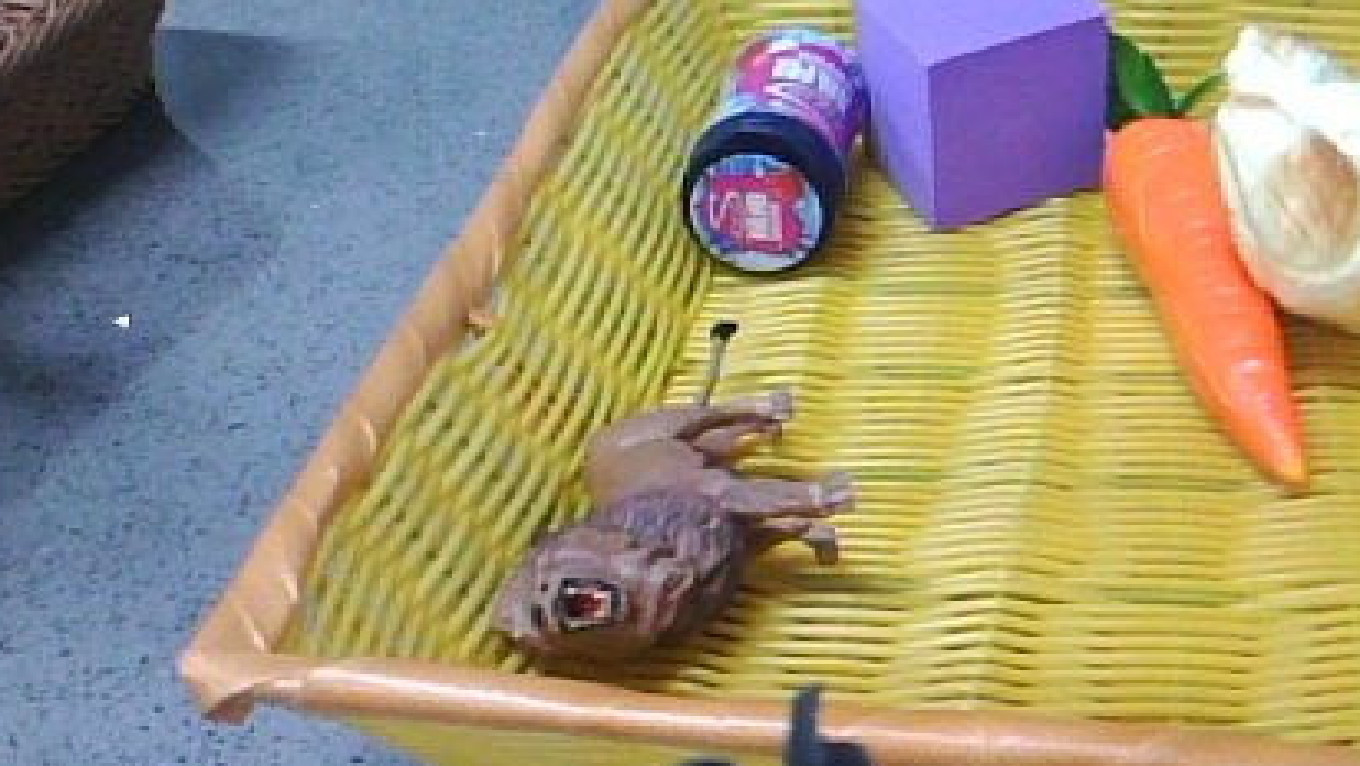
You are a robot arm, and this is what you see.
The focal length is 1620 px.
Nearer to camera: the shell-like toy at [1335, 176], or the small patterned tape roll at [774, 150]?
The shell-like toy.
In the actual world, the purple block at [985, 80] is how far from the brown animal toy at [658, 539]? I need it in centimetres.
Approx. 20.8 cm.
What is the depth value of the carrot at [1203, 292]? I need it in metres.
Approx. 0.435 m.
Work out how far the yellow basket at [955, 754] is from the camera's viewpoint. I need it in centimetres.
Approx. 26.1 cm.
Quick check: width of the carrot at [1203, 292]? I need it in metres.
Approx. 0.027 m.
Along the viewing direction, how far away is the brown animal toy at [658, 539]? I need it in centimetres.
Approx. 34.2 cm.
